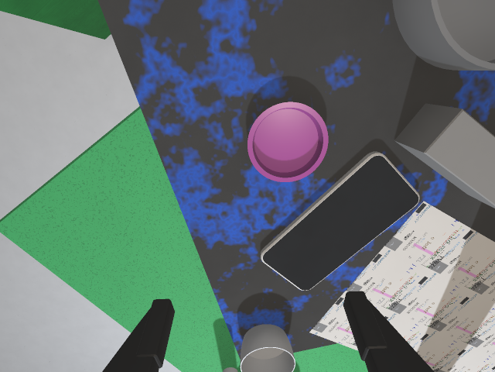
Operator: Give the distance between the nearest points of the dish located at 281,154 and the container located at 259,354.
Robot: 7.5 in
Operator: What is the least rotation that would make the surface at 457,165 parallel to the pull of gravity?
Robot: 90°
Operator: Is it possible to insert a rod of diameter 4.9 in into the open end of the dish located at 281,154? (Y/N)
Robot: N
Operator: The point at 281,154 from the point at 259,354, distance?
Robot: 10.4 in
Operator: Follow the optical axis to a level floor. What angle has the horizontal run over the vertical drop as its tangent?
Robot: 23°
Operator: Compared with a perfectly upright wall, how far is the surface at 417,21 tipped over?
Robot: 1°
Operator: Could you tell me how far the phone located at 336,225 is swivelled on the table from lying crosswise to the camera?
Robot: 47°
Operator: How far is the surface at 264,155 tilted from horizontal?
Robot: 0°
